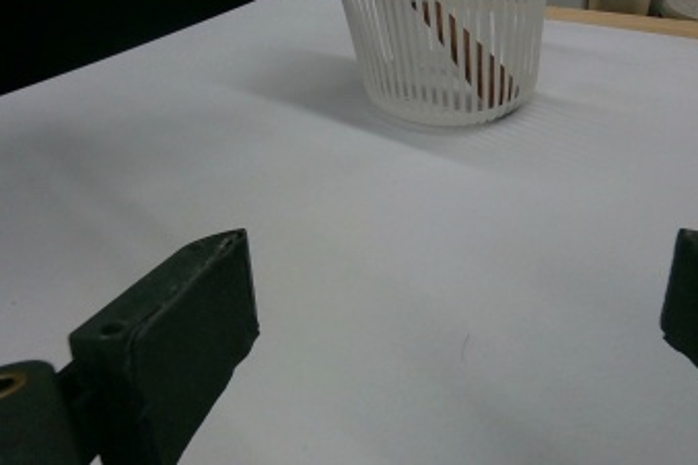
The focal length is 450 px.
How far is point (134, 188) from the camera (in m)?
0.290
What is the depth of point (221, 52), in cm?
46.9
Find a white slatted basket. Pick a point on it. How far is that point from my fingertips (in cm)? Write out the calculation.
Where the fingertips would meet: at (452, 243), depth ~ 11.2 cm
White slatted basket: at (445, 44), depth ~ 25.6 cm
Ahead = object depth - fingertip depth = 25.6 - 11.2 = 14.4 cm
Right of the fingertips ~ 0.8 cm
Down from the fingertips ~ -10.6 cm
Straight-line distance = sqrt(ahead**2 + right**2 + down**2) = sqrt(14.4**2 + 0.8**2 + (-10.6)**2) = 17.9 cm
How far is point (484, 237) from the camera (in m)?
0.220
